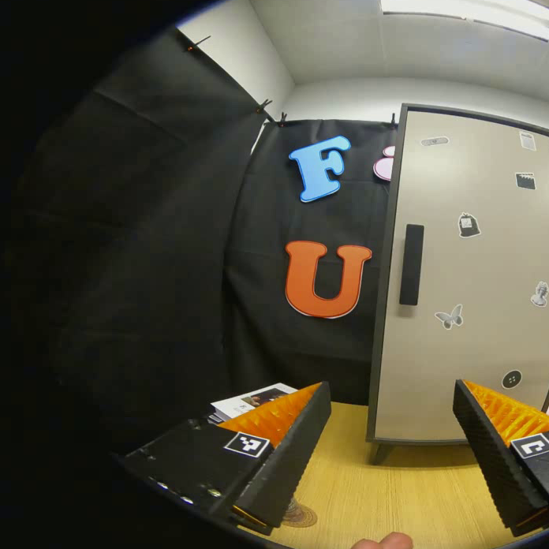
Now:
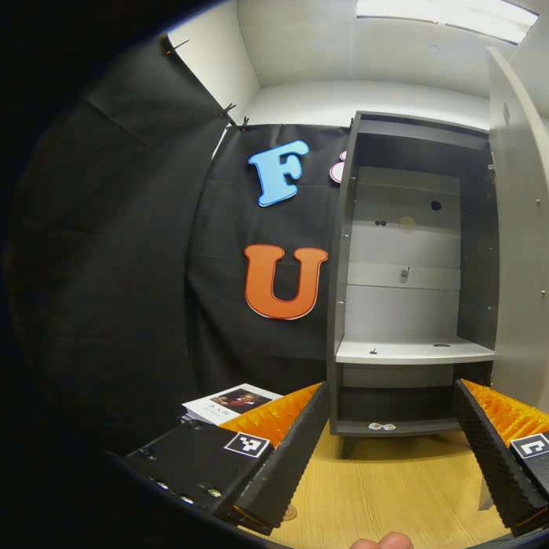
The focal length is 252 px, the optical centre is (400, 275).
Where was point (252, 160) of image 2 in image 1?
[293, 155]
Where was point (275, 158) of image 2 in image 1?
[316, 154]
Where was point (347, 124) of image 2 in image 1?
[389, 119]
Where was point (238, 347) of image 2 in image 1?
[276, 346]
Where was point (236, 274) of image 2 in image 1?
[276, 271]
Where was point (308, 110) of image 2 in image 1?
[348, 106]
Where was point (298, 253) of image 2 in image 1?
[341, 250]
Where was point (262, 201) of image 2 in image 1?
[304, 197]
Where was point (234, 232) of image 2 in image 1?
[275, 228]
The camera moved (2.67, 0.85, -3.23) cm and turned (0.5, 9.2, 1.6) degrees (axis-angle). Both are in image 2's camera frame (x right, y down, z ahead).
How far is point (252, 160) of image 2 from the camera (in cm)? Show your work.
Match in image 1: (293, 155)
Lens distortion: too large to triangulate
Depth by eye ≈ 89.2 cm
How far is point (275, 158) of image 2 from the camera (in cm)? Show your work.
Match in image 1: (316, 154)
Lens distortion: too large to triangulate
Depth by eye ≈ 93.1 cm
